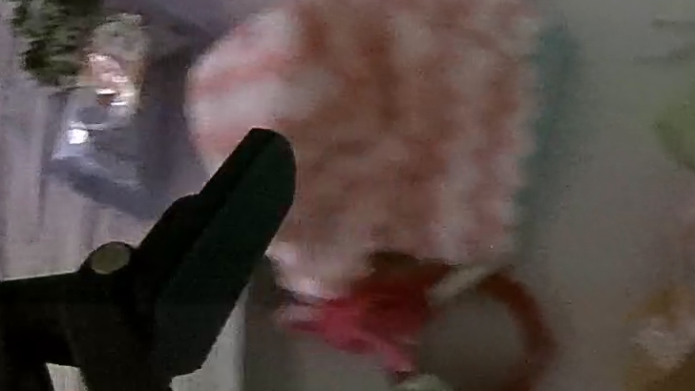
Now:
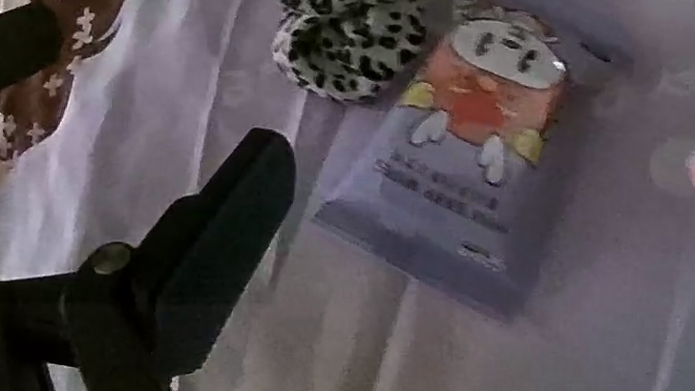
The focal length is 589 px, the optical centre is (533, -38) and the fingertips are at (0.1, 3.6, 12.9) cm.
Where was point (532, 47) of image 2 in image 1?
[132, 34]
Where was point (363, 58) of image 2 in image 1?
[59, 62]
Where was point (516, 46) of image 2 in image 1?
[123, 35]
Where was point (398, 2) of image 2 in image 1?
[72, 19]
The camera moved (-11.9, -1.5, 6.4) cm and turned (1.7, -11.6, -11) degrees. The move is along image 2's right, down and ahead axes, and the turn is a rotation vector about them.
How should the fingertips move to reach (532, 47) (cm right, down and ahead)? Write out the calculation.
In image 1: (132, 34)
Lens distortion: too large to triangulate
Estimated depth: about 15.6 cm
Right of the camera = (x - centre x) * depth / focal length = (532 - 533) * 15.6 / 589 = 0.0 cm
Down from the camera = (y - centre y) * depth / focal length = (47 - (-38)) * 15.6 / 589 = 2.3 cm
From the fingertips = (right, down, depth) - fingertips = (0.0, 2.3, 15.6) - (0.1, 3.6, 12.9) = (-0.1, -1.3, 2.7) cm
Between the fingers? no
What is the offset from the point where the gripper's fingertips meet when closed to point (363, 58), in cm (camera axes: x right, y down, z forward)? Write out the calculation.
In image 1: (59, 62)
Lens distortion: too large to triangulate
Estimated depth: about 16.8 cm
Right of the camera: about -5.0 cm
Down from the camera: about 2.8 cm
From the fingertips = (right, down, depth) - fingertips = (-5.0, 2.8, 16.8) - (0.1, 3.6, 12.9) = (-5.1, -0.8, 3.9) cm
Between the fingers? no
